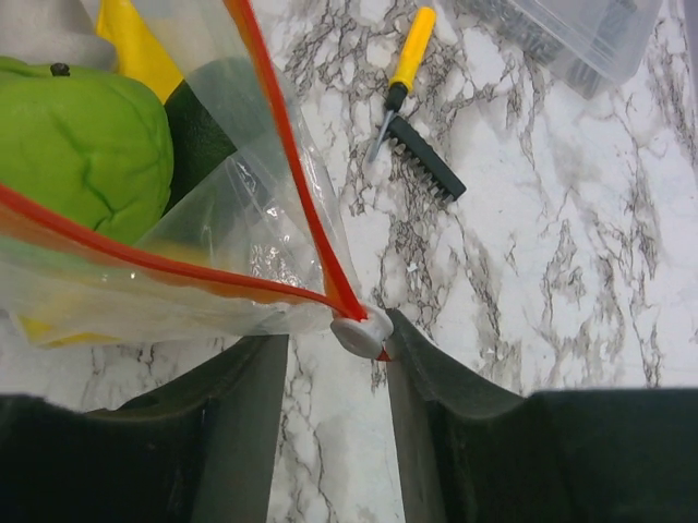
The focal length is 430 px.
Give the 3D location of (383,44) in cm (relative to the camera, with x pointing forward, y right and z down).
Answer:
(34.2, 2.5, -17.7)

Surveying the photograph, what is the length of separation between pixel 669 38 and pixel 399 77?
341mm

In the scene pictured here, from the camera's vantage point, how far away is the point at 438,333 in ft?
1.015

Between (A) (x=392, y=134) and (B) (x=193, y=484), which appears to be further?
(A) (x=392, y=134)

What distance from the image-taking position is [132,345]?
0.251 metres

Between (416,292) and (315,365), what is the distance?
0.089 meters

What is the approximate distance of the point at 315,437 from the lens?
10.69 inches

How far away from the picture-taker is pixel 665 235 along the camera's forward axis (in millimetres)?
394

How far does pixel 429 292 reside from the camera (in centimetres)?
31.3

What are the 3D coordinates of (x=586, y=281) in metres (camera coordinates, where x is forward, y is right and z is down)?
(0.357, 0.197, 0.015)

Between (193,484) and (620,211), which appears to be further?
(620,211)

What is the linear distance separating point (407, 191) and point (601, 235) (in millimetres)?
185

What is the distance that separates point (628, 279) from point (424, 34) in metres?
0.271

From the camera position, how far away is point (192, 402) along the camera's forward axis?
0.242 ft

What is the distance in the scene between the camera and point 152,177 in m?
0.151

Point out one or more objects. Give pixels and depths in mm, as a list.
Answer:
- black bit strip (425, 158): 321 mm
- green fruit (76, 142): 129 mm
- white slider (362, 330): 117 mm

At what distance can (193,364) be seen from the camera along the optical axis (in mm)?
259

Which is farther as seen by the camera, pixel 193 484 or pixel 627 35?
pixel 627 35
